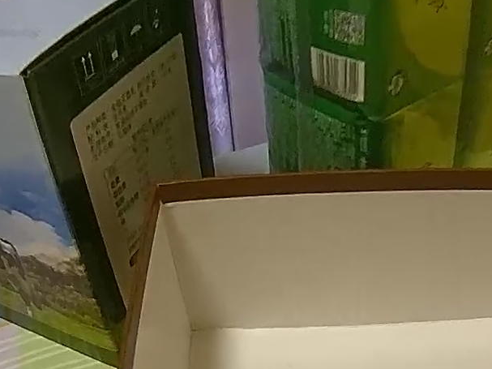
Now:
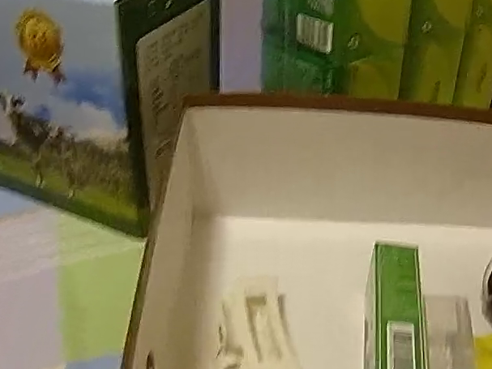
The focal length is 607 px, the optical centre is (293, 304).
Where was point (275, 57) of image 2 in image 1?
[283, 106]
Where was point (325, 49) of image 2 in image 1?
[355, 97]
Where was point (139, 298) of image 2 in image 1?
out of view
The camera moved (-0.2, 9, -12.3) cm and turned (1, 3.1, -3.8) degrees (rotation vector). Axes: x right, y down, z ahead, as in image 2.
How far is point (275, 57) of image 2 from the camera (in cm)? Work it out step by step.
Same point in image 1: (283, 106)
Lens distortion: too large to triangulate
Estimated depth ≈ 45.5 cm
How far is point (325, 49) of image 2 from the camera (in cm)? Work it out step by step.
Same point in image 1: (355, 97)
Lens distortion: too large to triangulate
Estimated depth ≈ 41.0 cm
